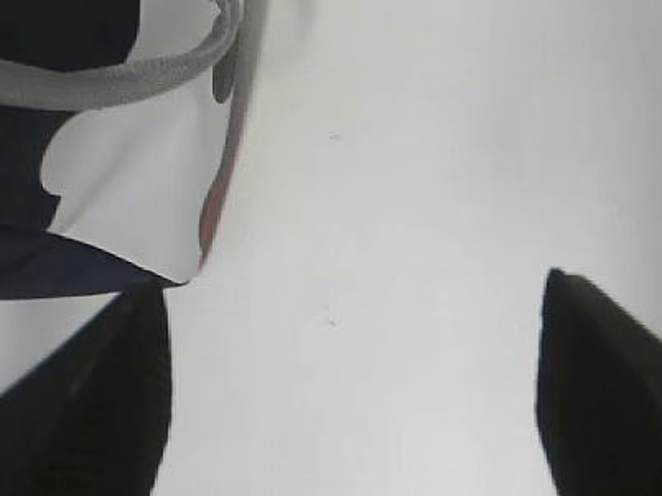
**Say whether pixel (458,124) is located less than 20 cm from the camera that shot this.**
No.

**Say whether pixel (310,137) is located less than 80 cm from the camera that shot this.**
Yes.

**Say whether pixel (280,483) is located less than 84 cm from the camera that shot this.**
Yes.

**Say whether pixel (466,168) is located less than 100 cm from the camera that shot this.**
Yes.

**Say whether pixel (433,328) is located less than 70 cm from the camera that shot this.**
Yes.

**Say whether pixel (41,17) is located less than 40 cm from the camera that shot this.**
Yes.

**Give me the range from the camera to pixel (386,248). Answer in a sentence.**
I'd estimate 43.5 cm.

